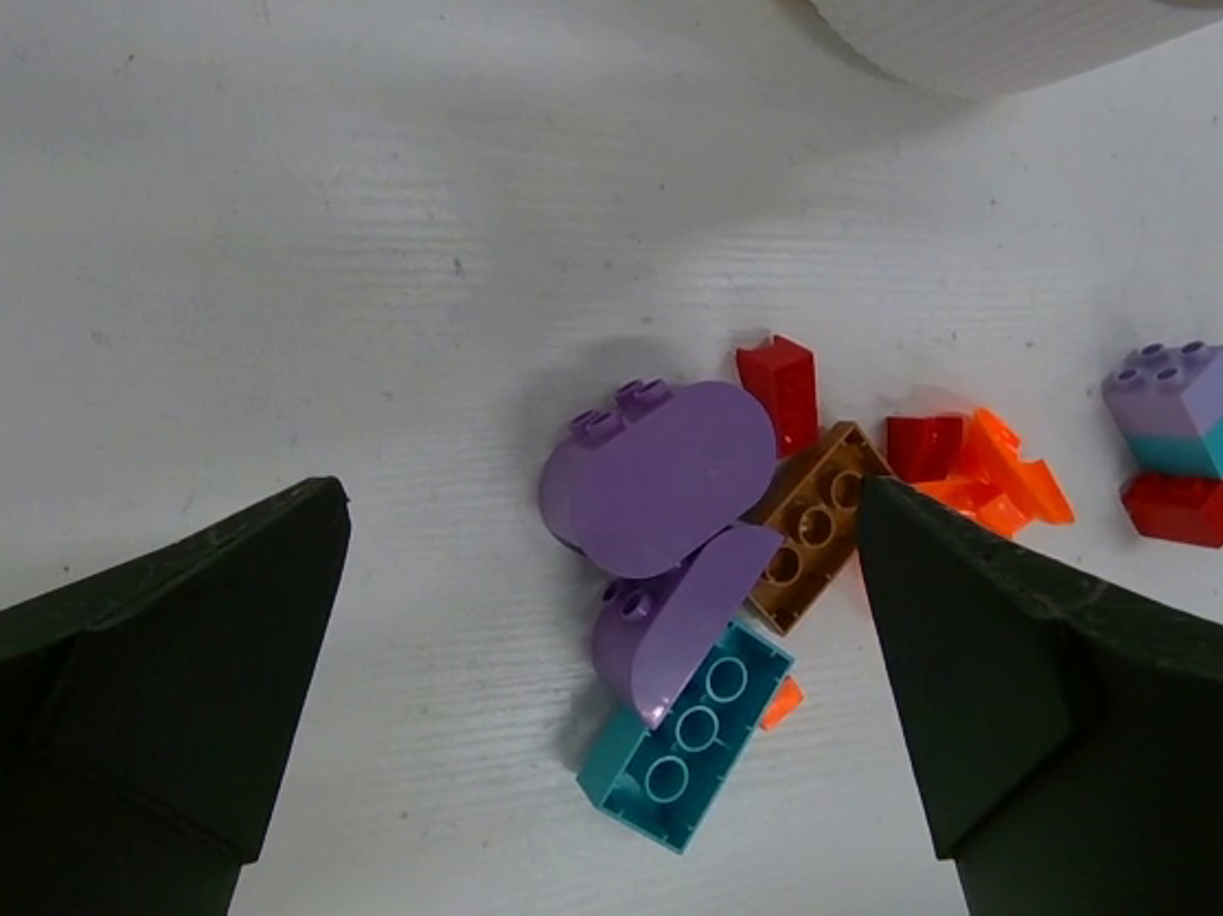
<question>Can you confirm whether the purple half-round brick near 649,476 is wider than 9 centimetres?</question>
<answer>no</answer>
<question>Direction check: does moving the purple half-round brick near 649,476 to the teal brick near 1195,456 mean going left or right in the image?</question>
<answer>right</answer>
